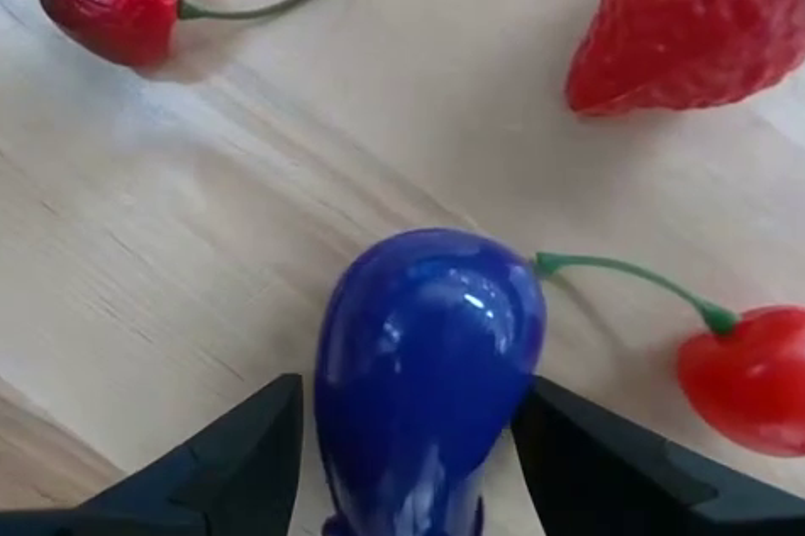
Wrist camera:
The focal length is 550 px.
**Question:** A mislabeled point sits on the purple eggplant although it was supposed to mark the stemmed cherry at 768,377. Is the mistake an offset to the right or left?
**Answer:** left

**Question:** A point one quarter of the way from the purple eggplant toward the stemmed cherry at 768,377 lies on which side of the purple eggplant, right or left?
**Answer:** right

